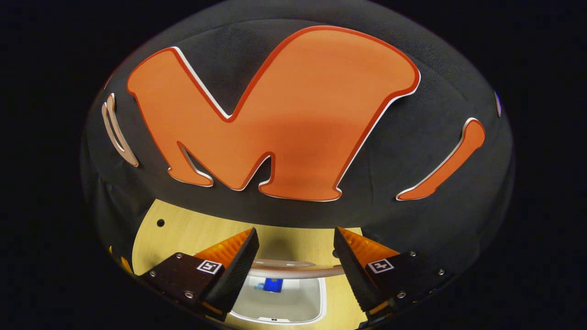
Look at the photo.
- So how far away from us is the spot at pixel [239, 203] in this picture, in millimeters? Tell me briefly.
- Looks like 330 mm.
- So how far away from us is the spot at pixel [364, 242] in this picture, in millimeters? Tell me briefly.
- Looks like 102 mm.
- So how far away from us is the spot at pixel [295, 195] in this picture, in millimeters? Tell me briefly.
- Looks like 252 mm.
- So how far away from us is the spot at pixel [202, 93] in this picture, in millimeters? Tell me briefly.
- Looks like 100 mm.
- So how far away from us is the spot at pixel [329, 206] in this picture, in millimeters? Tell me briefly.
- Looks like 313 mm.
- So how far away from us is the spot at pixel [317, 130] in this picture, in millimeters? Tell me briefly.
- Looks like 139 mm.
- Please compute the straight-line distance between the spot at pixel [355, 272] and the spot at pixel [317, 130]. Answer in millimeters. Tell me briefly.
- Approximately 142 mm.
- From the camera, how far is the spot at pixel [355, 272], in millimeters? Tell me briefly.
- About 69 mm.
